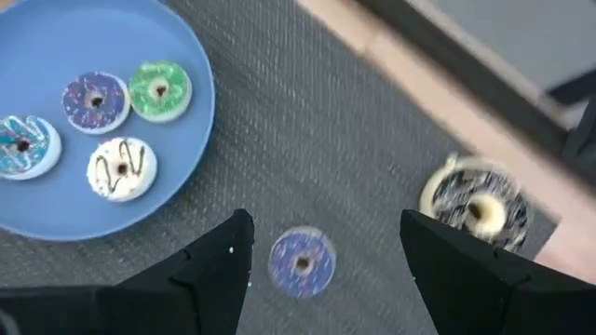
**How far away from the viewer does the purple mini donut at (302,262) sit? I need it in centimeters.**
22.7cm

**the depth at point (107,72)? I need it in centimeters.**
24.5cm

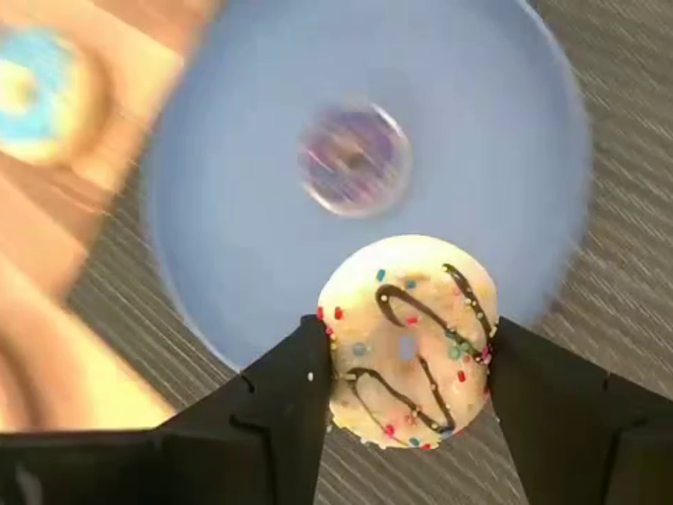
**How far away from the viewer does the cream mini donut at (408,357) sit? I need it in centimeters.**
9.7cm

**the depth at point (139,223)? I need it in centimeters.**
27.0cm

